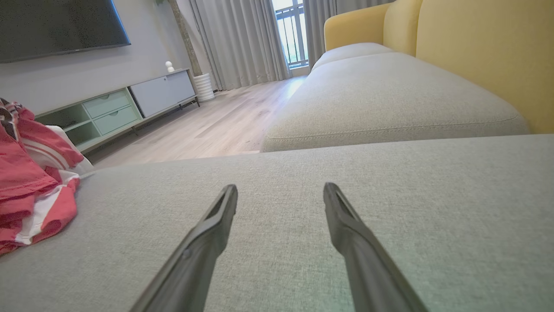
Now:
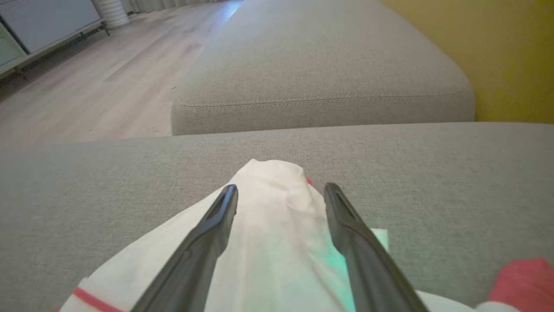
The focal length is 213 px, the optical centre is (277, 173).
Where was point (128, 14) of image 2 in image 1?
[214, 91]
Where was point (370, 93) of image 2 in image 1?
[424, 123]
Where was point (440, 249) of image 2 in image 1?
[481, 186]
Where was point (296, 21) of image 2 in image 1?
[356, 82]
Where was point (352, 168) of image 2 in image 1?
[411, 154]
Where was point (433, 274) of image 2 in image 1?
[476, 196]
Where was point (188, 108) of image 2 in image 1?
[276, 139]
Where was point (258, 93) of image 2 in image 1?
[330, 127]
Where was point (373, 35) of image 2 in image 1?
[424, 85]
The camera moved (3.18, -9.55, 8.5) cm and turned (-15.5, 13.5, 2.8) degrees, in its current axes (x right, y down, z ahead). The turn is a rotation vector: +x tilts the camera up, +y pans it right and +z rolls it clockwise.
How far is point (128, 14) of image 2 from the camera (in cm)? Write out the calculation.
Match in image 1: (214, 91)
Lens distortion: too large to triangulate
Depth by eye: about 281.6 cm
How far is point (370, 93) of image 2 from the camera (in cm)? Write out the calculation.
Match in image 1: (424, 123)
Lens distortion: small
With the camera's turn undone = (424, 123) rotated by (15.5, -13.5, -2.8) degrees = (366, 61)
Shift in y = 61 - 93 = -32 px
Pixels from centre = 61 - 173 = -112 px
Depth = (focal length * move down - pixels from centre * move ahead) / shift = (213 * (-9.55) - (-112) * 8.5) / (-32) = (-2034.15 - (-952)) / (-32) = -1082.15 / (-32) = 33.8 cm
